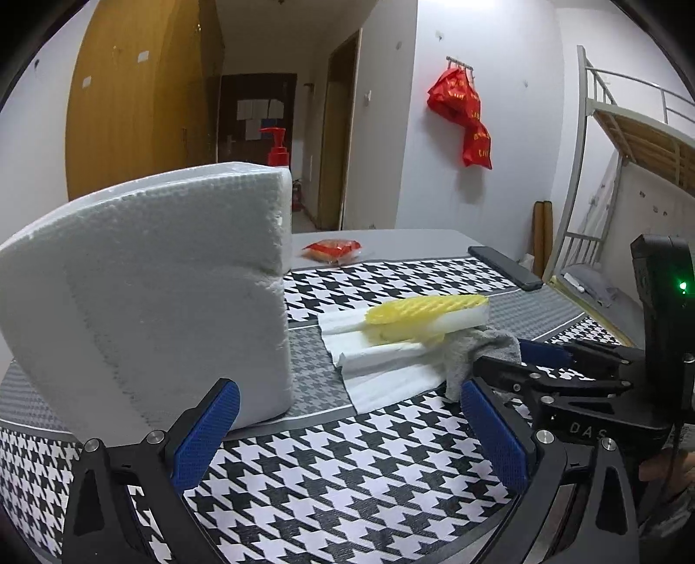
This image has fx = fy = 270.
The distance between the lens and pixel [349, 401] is 19.8 centimetres.
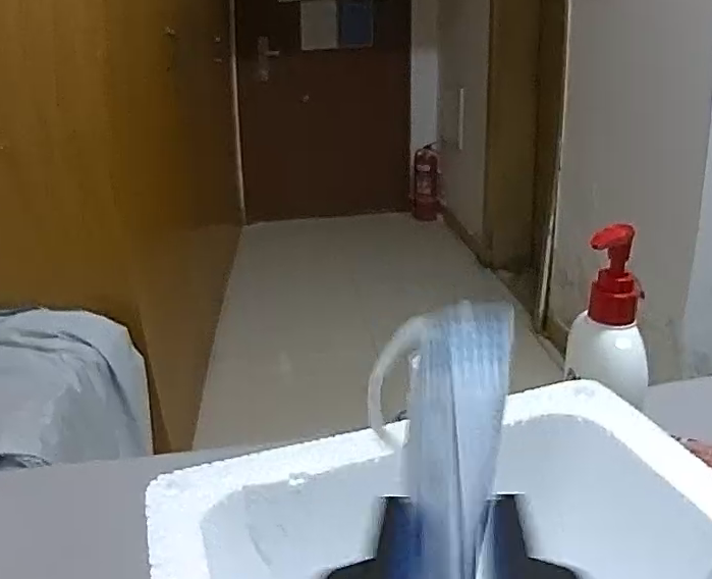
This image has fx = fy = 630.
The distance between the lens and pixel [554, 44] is 203.6 centimetres.
